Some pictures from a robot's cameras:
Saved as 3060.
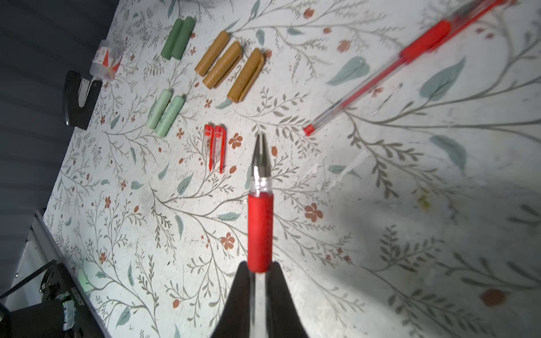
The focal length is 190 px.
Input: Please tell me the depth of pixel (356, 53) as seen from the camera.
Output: The estimated depth of pixel (356, 53) from the camera is 159 mm.
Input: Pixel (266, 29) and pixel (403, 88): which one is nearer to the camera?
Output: Between pixel (266, 29) and pixel (403, 88), the one that comes first in depth is pixel (403, 88).
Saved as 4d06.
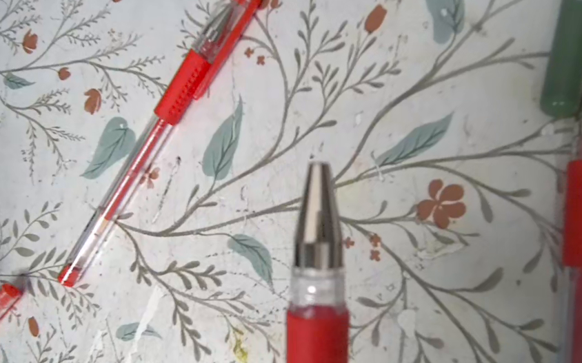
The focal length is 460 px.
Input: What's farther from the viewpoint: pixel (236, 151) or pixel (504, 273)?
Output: Between pixel (236, 151) and pixel (504, 273), the object deeper in the scene is pixel (236, 151).
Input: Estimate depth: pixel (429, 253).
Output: Pixel (429, 253) lies at roughly 153 mm from the camera.
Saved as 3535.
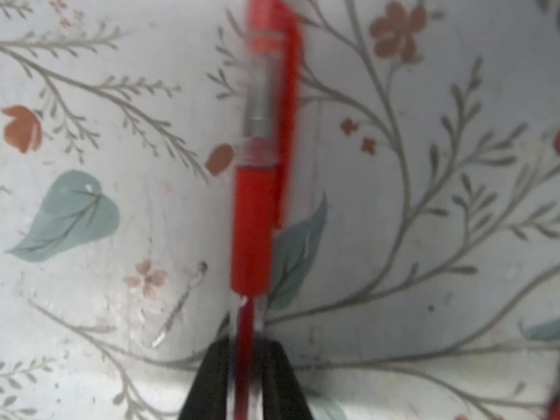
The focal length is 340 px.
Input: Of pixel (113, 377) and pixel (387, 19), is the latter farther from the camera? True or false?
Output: false
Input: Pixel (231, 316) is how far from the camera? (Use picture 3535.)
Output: The camera sees pixel (231, 316) at a depth of 96 mm.
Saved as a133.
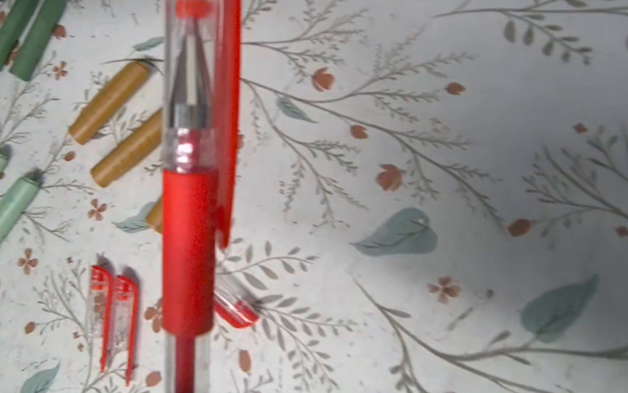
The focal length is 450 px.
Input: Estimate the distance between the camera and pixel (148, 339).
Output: The estimated depth of pixel (148, 339) from the camera is 220 mm.
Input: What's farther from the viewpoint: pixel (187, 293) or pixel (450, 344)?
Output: Of pixel (187, 293) and pixel (450, 344), the more remote from the camera is pixel (450, 344).
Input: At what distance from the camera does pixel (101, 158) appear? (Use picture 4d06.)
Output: The estimated depth of pixel (101, 158) from the camera is 223 mm.
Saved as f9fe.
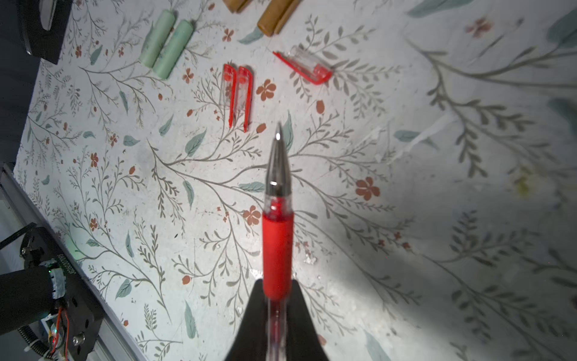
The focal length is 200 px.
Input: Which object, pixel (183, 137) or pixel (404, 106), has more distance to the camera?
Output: In this photo, of pixel (183, 137) and pixel (404, 106), the more distant one is pixel (183, 137).
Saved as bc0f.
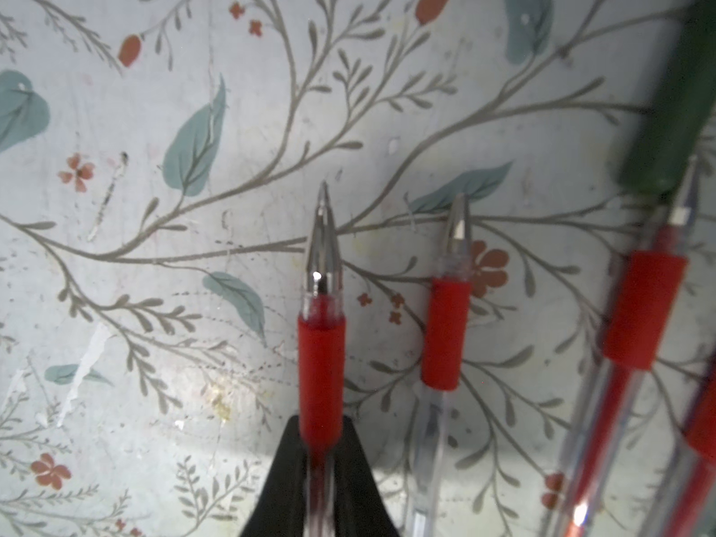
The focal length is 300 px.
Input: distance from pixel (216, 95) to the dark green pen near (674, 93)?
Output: The distance separating pixel (216, 95) and the dark green pen near (674, 93) is roughly 117 mm.
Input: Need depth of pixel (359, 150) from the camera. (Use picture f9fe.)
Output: The range from the camera to pixel (359, 150) is 133 mm.
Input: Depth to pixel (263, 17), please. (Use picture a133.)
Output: In camera coordinates, pixel (263, 17) has a depth of 242 mm.
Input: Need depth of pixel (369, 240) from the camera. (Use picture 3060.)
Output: Along the camera's viewing axis, pixel (369, 240) is 131 mm out.
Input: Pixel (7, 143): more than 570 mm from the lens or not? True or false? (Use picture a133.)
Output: false
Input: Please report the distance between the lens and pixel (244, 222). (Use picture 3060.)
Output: By my estimate, pixel (244, 222) is 180 mm from the camera.
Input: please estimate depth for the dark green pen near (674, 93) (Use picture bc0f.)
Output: The z-distance from the camera to the dark green pen near (674, 93) is 82 mm.
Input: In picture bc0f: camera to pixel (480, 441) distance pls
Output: Looking through the camera, pixel (480, 441) is about 102 mm away.
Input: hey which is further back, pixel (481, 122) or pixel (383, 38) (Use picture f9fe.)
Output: As for pixel (481, 122) and pixel (383, 38), the farther away is pixel (383, 38).
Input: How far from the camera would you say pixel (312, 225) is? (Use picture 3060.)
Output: From where the picture was taken, pixel (312, 225) is about 151 mm away.
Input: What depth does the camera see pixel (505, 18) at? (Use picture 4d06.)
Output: Pixel (505, 18) has a depth from the camera of 156 mm.
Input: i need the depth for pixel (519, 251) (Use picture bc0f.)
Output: By my estimate, pixel (519, 251) is 93 mm from the camera.
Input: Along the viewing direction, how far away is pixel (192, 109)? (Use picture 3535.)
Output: In camera coordinates, pixel (192, 109) has a depth of 81 mm.
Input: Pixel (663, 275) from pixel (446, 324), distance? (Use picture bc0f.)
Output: A straight line from pixel (663, 275) to pixel (446, 324) would be 55 mm long.
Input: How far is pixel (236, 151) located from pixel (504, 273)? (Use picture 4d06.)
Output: Going straight from pixel (236, 151) to pixel (504, 273) covers 110 mm.
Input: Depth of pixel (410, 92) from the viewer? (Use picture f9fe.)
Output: Pixel (410, 92) is at a depth of 122 mm.
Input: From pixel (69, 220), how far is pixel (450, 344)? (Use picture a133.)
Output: The actual distance between pixel (69, 220) and pixel (450, 344) is close to 201 mm.
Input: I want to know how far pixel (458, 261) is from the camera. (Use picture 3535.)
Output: Pixel (458, 261) sits 94 mm from the camera.
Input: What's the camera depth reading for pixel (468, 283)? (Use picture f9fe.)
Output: Seen from the camera, pixel (468, 283) lies at a depth of 107 mm.
